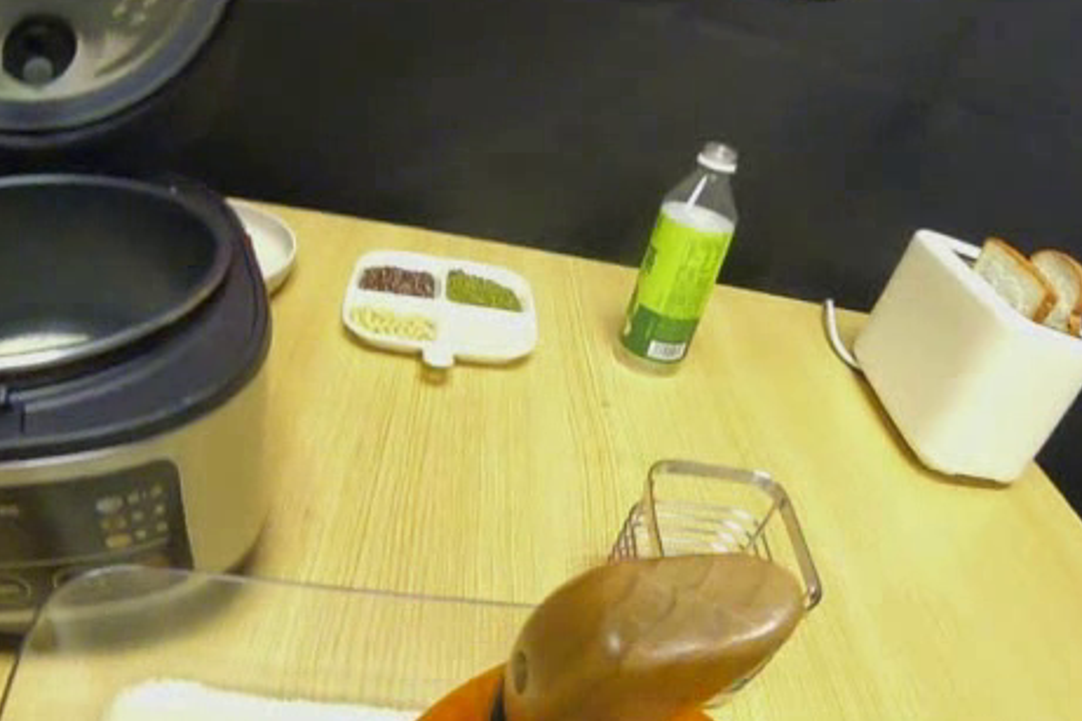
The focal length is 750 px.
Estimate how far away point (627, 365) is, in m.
0.652
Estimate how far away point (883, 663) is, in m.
0.372
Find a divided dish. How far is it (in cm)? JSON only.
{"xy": [437, 306], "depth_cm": 64.8}
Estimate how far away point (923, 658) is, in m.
0.379
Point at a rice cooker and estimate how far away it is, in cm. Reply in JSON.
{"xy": [17, 405], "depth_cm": 21.0}
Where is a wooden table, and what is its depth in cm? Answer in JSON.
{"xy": [921, 651], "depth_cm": 38.3}
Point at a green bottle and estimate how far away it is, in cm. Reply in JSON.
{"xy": [679, 285], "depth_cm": 60.1}
